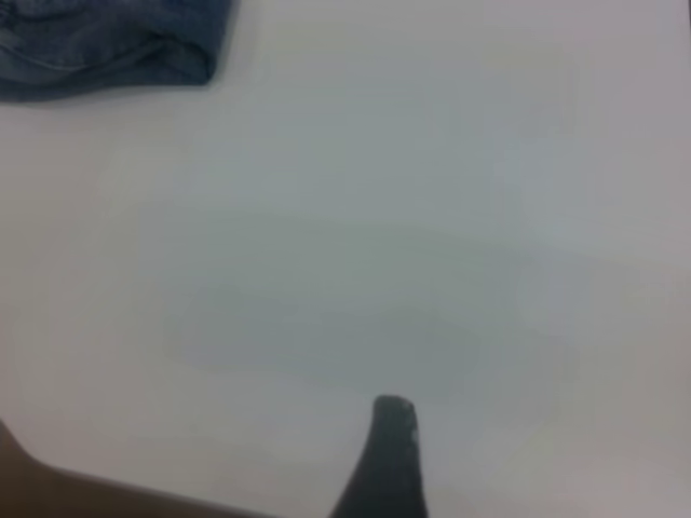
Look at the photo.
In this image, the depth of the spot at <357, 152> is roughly 20 inches.
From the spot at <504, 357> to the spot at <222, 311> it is 7 inches.
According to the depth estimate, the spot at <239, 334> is 17 inches from the camera.
